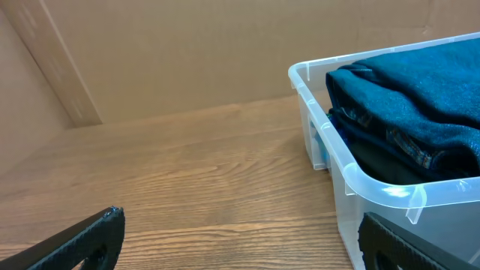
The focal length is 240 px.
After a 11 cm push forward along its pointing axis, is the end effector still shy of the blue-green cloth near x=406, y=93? yes
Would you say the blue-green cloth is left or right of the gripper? right
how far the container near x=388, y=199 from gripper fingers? 9.1 cm
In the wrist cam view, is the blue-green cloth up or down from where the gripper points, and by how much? up 0.8 cm
